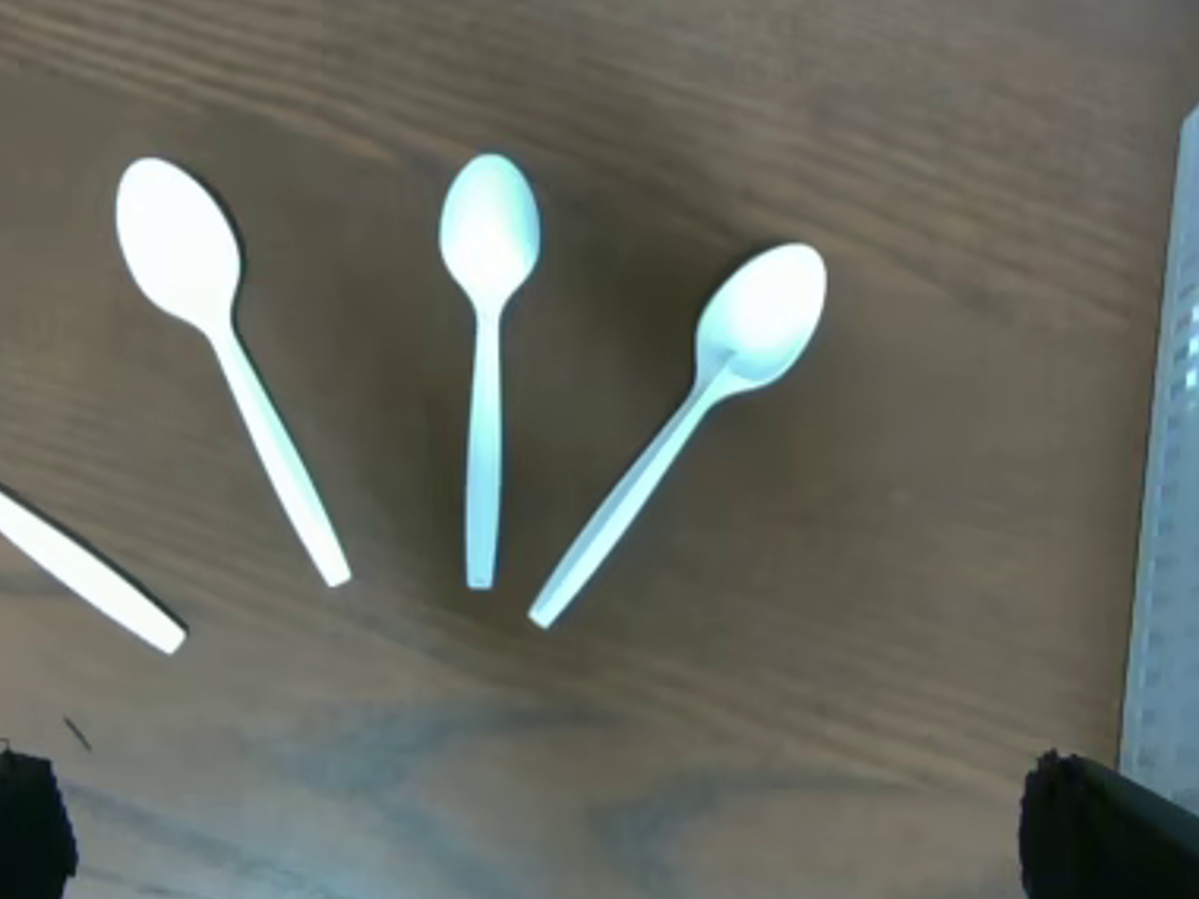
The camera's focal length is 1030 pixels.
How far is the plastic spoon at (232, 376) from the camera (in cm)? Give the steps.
Physical size ≈ 14.3 cm
Opposite edges: (144, 158), (290, 521)
Size in pixels = √((290 - 144)² + (521 - 158)²) = 391 px
Depth = focal length × physical size / size in pixels = 1030 × 14.3 / 391 = 37.7 cm
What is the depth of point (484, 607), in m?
0.348
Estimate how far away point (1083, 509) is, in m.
0.373
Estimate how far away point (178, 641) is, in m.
0.336
